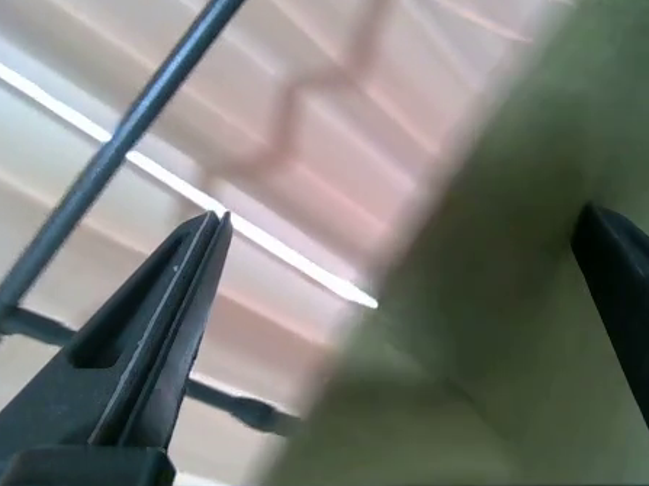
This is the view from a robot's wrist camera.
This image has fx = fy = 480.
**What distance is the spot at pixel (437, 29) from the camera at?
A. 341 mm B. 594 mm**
B

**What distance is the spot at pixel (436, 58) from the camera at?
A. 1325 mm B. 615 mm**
B

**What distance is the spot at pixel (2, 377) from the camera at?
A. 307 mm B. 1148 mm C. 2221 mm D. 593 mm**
D

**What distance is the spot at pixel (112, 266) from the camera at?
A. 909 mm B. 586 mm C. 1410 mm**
B

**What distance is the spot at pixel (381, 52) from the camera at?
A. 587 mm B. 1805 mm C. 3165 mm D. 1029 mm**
A

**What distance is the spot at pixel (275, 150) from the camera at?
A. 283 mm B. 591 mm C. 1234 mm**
B

